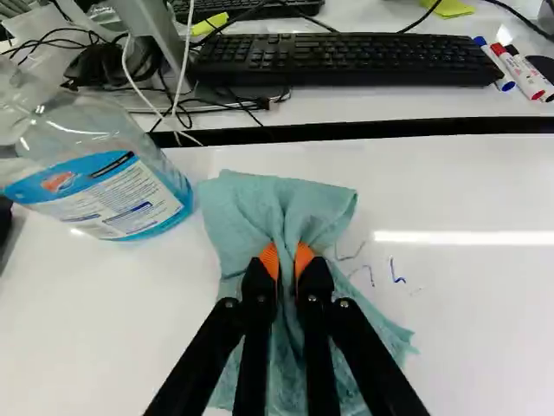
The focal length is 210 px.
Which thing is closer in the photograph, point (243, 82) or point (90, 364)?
point (90, 364)

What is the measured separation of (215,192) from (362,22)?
0.454m

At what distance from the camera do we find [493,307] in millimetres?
181

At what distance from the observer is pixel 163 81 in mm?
294

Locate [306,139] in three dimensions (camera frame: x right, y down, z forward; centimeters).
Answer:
(3.2, -10.9, 29.2)

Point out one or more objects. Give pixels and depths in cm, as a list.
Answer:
- towel [324,205]: 16.8 cm
- keyboard [346,59]: 29.2 cm
- spray bottle [118,185]: 16.4 cm

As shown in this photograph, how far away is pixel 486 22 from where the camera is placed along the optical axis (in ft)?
1.193

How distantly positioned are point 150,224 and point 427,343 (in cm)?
28.1

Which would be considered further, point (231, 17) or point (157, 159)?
point (231, 17)

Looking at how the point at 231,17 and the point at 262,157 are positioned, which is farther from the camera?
the point at 231,17

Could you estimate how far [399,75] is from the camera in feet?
0.932

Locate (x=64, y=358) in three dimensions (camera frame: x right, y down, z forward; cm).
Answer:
(-20.9, 13.5, 18.6)

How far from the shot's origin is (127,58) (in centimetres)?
27.2

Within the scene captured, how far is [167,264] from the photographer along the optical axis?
8.73 inches

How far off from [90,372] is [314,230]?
0.241m

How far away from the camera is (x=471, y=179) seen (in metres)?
0.237

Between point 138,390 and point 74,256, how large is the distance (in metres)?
0.166

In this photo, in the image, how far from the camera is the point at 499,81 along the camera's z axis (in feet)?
0.937
